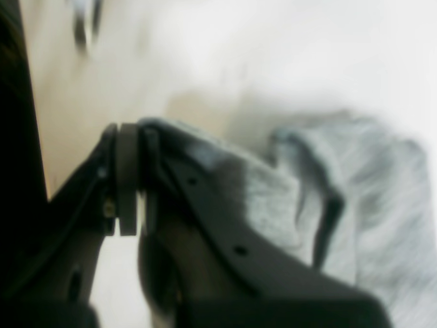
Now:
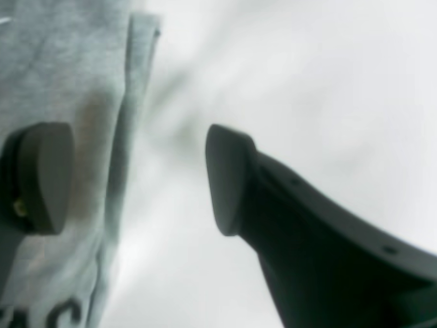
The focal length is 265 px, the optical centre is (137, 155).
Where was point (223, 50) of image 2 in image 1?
out of view
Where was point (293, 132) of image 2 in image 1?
out of view
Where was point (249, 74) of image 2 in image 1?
out of view
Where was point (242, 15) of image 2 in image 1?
out of view
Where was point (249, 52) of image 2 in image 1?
out of view
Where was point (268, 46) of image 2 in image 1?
out of view
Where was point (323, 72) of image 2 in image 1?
out of view
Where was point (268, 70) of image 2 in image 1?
out of view
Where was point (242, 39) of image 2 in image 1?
out of view
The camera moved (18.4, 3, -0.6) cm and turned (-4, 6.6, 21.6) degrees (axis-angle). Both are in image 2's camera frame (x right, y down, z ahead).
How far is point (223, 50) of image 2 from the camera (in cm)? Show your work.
Same point in image 1: out of view, so can't triangulate
Depth by eye ≈ 18.2 cm
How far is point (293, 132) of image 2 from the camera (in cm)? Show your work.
Same point in image 1: out of view, so can't triangulate
Depth by eye ≈ 17.0 cm
